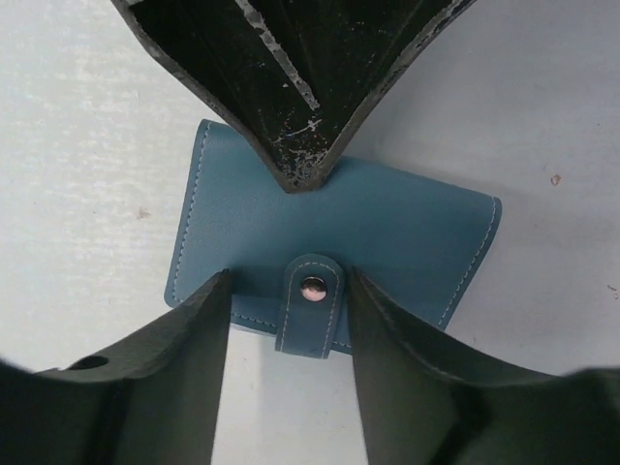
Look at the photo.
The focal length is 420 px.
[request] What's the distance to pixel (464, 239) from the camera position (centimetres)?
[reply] 14.4
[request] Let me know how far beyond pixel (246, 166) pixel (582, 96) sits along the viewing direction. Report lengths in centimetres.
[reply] 2.2
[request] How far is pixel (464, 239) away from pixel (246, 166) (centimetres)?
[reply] 7.7
